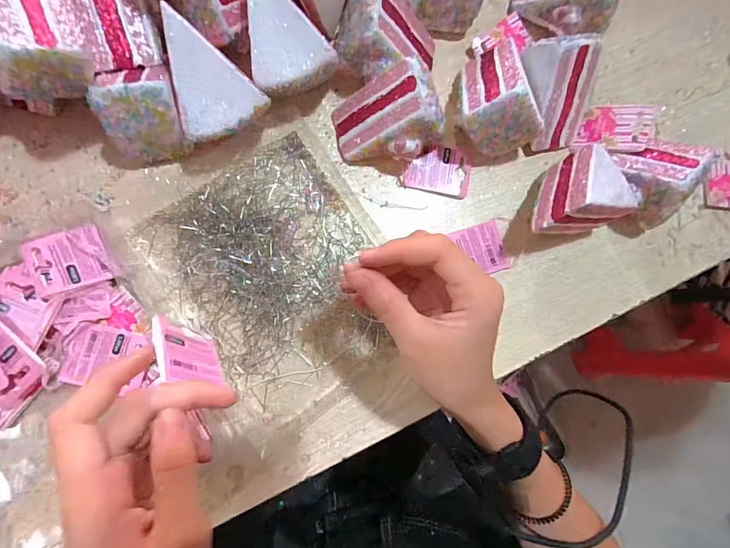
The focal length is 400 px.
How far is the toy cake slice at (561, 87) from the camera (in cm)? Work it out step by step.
Edges: (560, 38), (560, 149)
Physical size ~ 9.6 cm
Size in pixels = 149 - 38 = 111 px
Depth = focal length * physical size / size in pixels = 400 * 9.6 / 111 = 34.6 cm
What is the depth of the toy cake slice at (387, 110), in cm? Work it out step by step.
Edges: (339, 153), (436, 91)
Physical size ~ 9.3 cm
Size in pixels = sqrt((436 - 339)**2 + (153 - 91)**2) = 115 px
Depth = focal length * physical size / size in pixels = 400 * 9.3 / 115 = 32.3 cm
